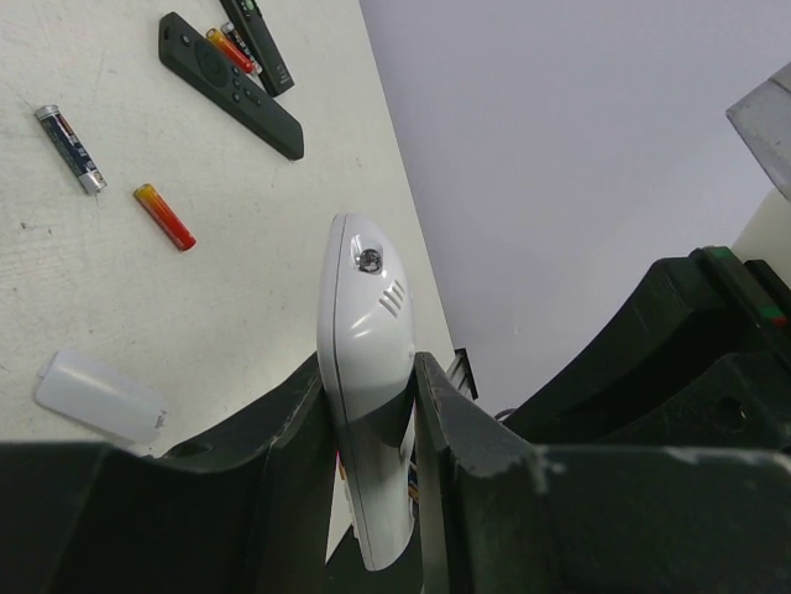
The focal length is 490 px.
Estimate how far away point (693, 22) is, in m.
0.622
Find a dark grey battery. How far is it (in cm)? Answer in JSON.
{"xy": [58, 130], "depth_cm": 23.0}
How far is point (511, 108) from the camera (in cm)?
71.9
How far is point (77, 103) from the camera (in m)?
0.251
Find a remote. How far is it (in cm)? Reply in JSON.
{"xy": [188, 55], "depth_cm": 32.2}
